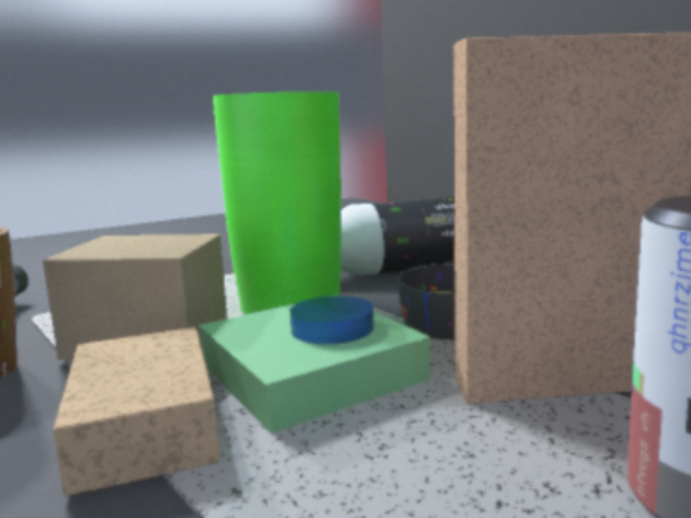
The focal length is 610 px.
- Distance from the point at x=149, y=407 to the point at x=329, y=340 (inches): 4.4
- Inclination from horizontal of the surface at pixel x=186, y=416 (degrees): 90
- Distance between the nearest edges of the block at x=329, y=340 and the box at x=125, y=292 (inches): 0.4
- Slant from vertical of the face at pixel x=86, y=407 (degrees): 90
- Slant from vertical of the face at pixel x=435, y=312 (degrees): 7
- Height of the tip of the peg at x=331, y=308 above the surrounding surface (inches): 0.5
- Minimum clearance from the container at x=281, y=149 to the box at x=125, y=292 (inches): 0.5
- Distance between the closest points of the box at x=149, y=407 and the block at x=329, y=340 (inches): 0.3
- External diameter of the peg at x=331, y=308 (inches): 2.1
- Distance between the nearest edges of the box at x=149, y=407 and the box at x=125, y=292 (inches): 1.1
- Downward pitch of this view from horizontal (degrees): 14
